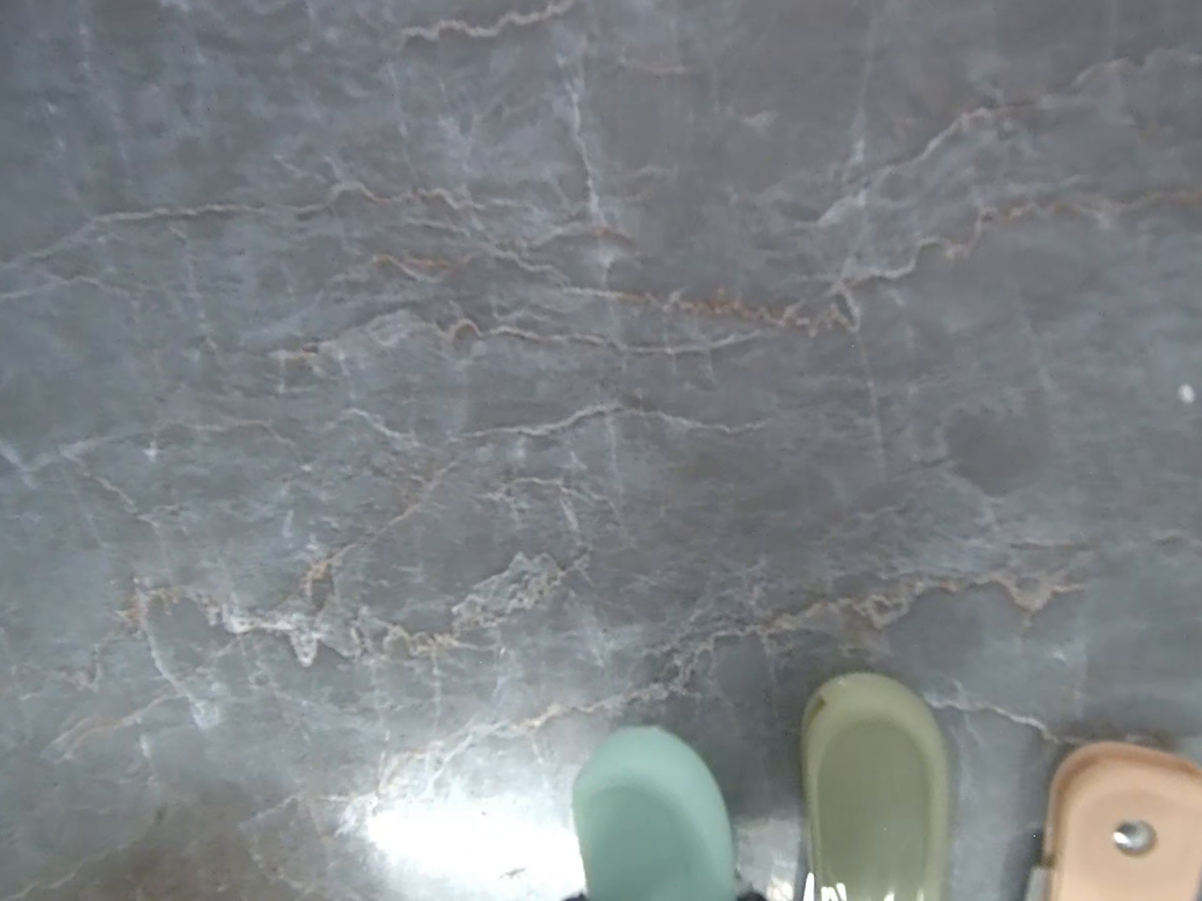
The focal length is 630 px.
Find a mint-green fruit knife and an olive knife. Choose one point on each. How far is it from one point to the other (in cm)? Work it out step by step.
Mint-green fruit knife: pixel (652, 841), depth ~ 8.9 cm
Olive knife: pixel (876, 811), depth ~ 9.9 cm
Difference across the image ~ 3.5 cm
Depth difference = 9.9 - 8.9 = 1.0 cm
Distance = sqrt(difference across the image**2 + depth difference**2) = sqrt(3.5**2 + 1.0**2) = 3.6 cm
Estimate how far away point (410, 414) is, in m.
0.11
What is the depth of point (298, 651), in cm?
11.4
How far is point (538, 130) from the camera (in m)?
0.10
